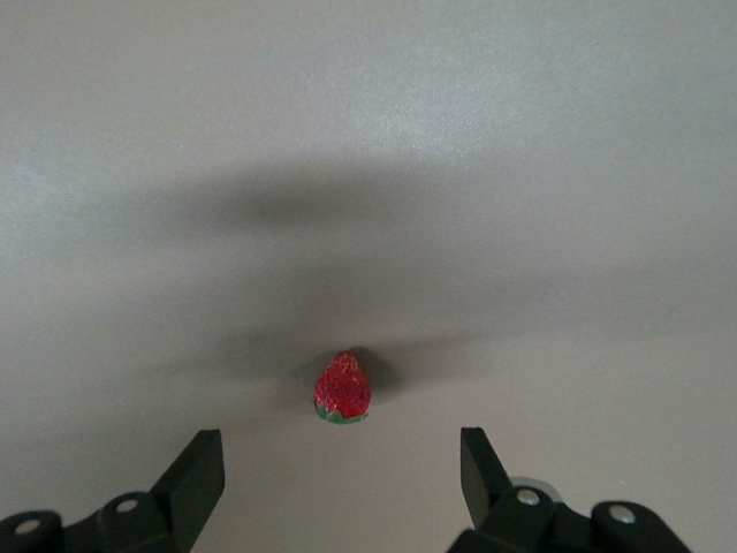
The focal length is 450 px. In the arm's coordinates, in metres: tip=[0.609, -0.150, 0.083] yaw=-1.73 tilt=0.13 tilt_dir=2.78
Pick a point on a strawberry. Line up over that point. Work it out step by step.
Strawberry: at (341, 386)
Going straight down, the gripper lands at: (354, 344)
Offset right in the picture ≈ -0.007 m
Offset up in the picture ≈ -0.015 m
Picture right, in the arm's axes = (cos(yaw), sin(yaw)) = (cos(-1.73), sin(-1.73)) = (-0.159, -0.987)
Picture up, in the arm's axes = (-sin(yaw), cos(yaw)) = (0.987, -0.159)
Move = offset right × picture right + offset up × picture up = -0.007 × (-0.159, -0.987) + (-0.015) × (0.987, -0.159) = (-0.014, 0.009) m
Goal = tip + move = (0.609, -0.150) + (-0.014, 0.009) = (0.595, -0.141) m
Distance to move = √((-0.014)² + 0.009²) = 0.017 m
Lined up already (within 0.02 m)? 0.017 < 0.02, so yes
